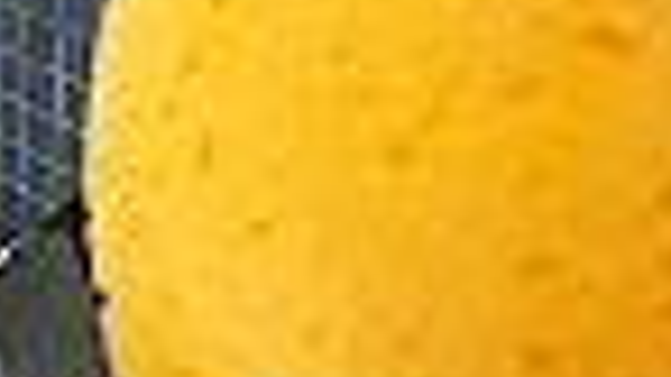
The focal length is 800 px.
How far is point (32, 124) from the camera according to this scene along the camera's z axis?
0.834 meters

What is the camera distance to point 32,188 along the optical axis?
2.849ft

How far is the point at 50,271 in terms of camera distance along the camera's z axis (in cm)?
44.3

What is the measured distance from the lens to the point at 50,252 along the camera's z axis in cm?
44.0
